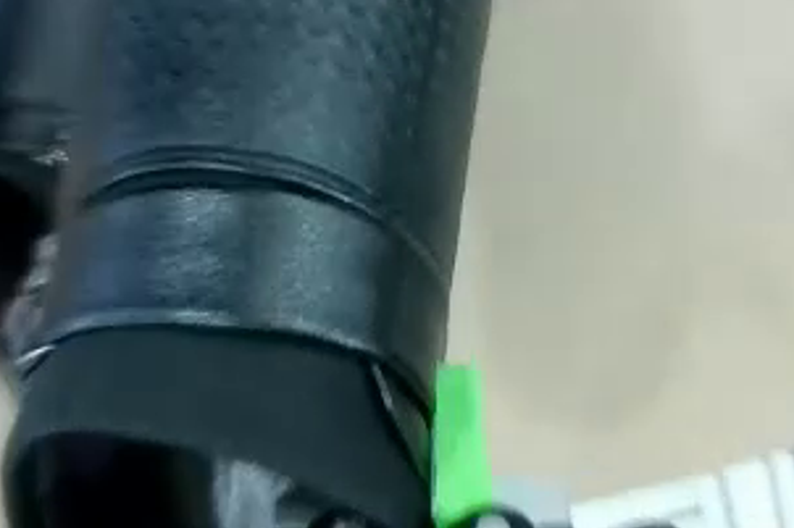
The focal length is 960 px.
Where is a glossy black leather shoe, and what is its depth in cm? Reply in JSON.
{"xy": [245, 298], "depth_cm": 12.0}
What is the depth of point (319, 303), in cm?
12.3
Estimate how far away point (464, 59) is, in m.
0.156
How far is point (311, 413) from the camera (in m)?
0.112
